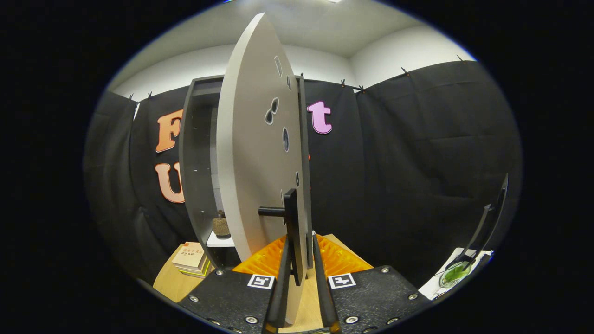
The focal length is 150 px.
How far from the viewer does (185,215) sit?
0.696 meters

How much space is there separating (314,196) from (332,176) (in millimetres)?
202

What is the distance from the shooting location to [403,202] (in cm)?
83.4

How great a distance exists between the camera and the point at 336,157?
3.353 ft

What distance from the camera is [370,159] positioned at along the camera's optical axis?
1.058m

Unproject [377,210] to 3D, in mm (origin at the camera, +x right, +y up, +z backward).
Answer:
(581, -329, -1022)

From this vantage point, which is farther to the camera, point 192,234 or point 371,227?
point 371,227

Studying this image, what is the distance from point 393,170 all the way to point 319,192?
1.776 feet

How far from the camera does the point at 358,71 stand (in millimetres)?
1092

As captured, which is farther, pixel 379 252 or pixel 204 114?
pixel 379 252

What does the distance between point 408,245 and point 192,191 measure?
1249 mm

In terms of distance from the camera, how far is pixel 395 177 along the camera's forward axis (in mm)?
887

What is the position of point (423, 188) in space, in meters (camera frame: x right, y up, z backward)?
(0.746, -0.105, -0.703)

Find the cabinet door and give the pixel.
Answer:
(252, 152)

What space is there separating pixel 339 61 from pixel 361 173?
1285 millimetres

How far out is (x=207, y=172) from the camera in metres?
0.531

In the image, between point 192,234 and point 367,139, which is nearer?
point 192,234

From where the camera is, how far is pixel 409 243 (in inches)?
29.32
